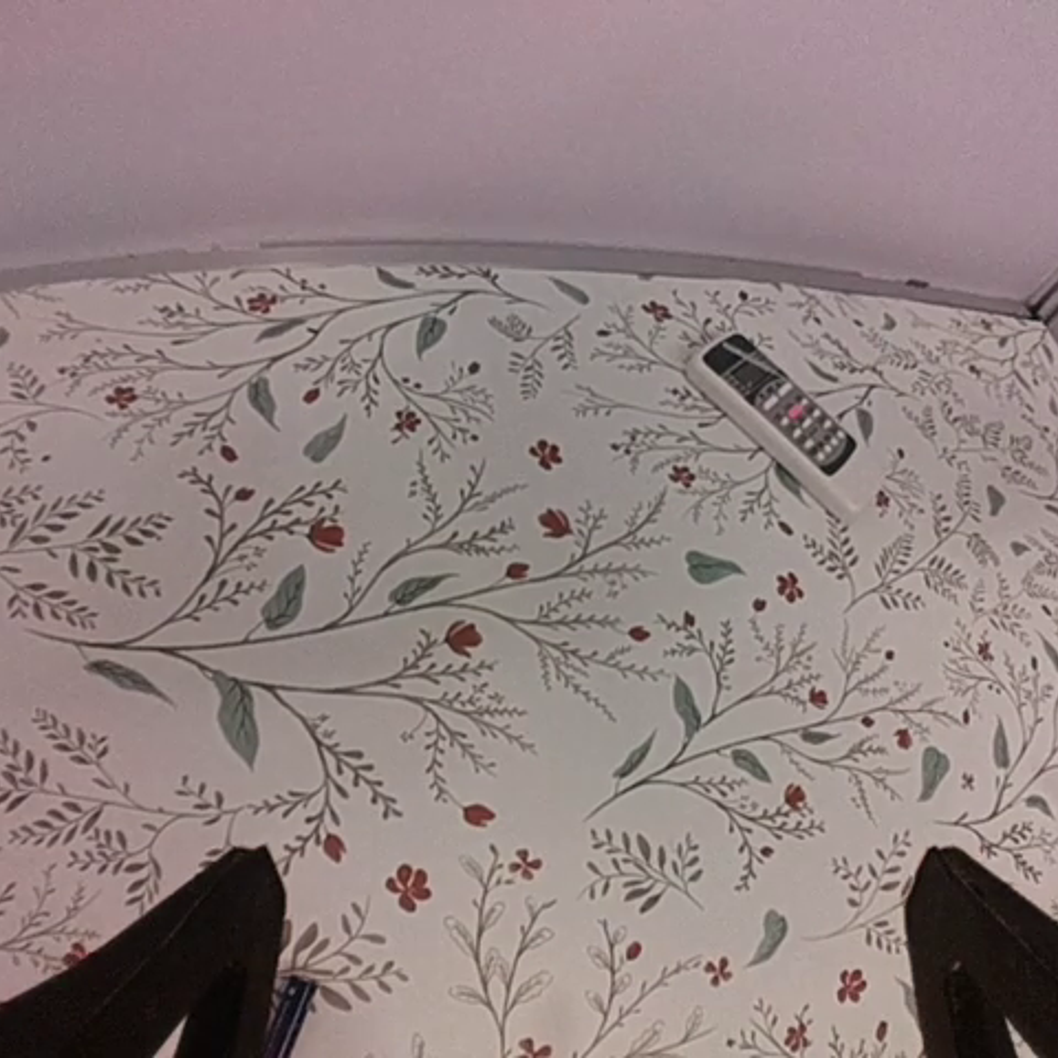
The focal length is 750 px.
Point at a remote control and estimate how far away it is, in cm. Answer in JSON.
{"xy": [735, 373], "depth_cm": 42.6}
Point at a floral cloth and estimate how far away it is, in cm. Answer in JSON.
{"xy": [386, 574], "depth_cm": 31.2}
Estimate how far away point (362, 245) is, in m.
0.414
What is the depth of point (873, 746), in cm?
34.6
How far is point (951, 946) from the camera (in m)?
0.080
